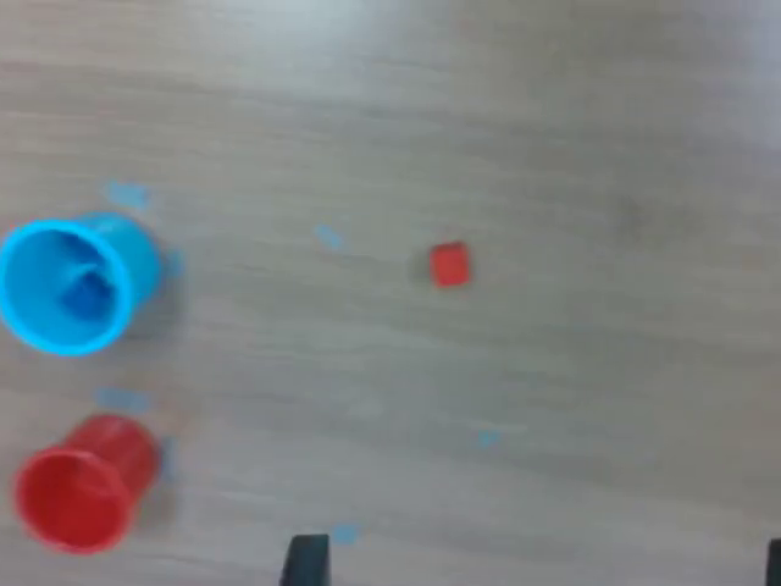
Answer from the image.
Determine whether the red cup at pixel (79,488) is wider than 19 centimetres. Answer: nope
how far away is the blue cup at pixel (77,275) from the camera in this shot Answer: 58.9 centimetres.
